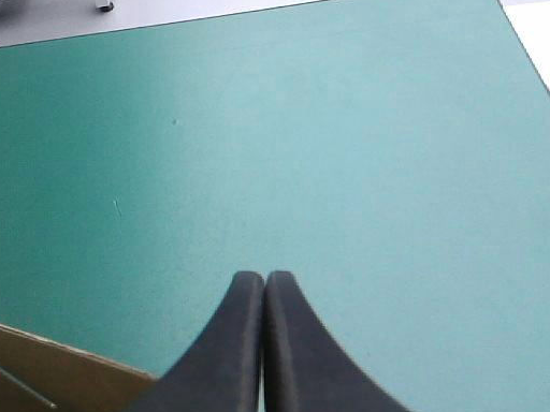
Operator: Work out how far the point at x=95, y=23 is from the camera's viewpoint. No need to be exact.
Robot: Approx. 137 cm
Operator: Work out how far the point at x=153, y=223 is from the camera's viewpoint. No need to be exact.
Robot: Approx. 40 cm
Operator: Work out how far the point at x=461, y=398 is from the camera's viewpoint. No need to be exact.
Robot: Approx. 32 cm
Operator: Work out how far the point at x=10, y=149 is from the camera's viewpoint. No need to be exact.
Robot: Approx. 46 cm
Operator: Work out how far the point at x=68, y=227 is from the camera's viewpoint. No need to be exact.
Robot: Approx. 41 cm
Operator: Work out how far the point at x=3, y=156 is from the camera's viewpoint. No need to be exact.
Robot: Approx. 46 cm
